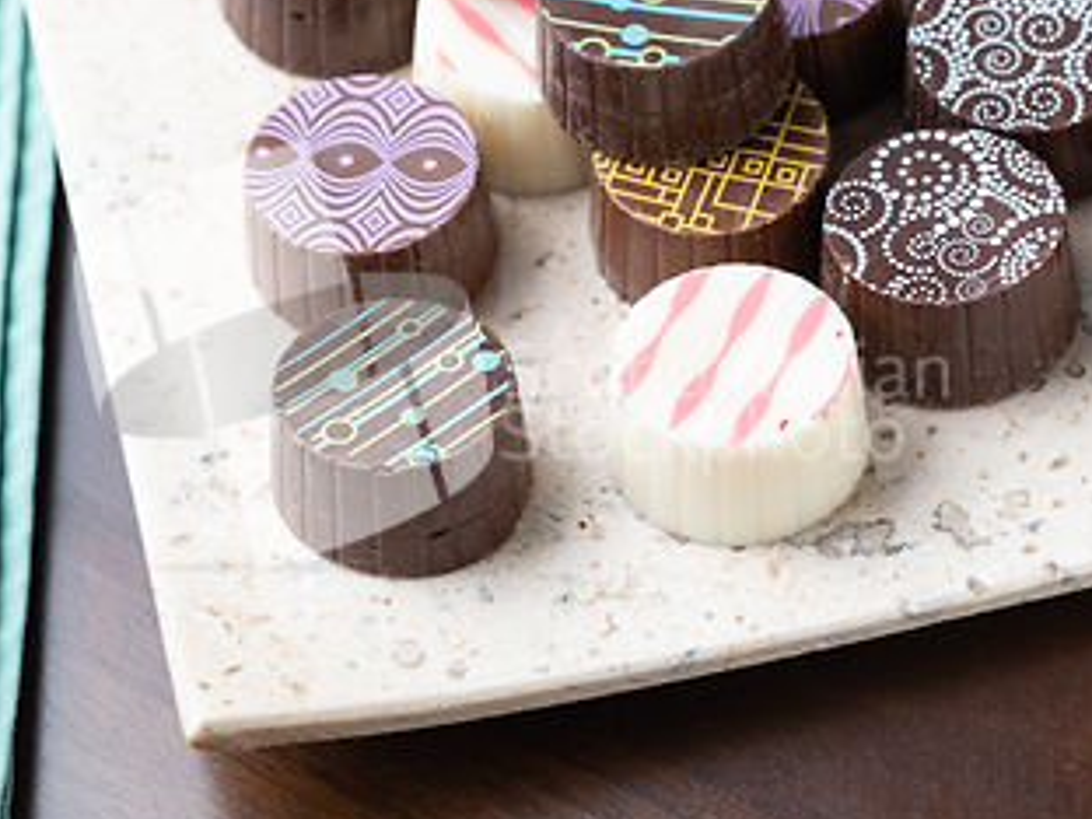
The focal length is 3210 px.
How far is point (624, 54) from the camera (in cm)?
36.6
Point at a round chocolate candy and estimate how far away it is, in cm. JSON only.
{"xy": [400, 439], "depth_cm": 35.3}
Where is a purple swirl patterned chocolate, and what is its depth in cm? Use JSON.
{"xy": [365, 201], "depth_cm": 37.7}
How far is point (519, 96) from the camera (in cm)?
38.7
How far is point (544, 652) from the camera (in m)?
0.356
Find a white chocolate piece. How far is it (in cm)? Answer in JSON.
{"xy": [736, 407], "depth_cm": 35.6}
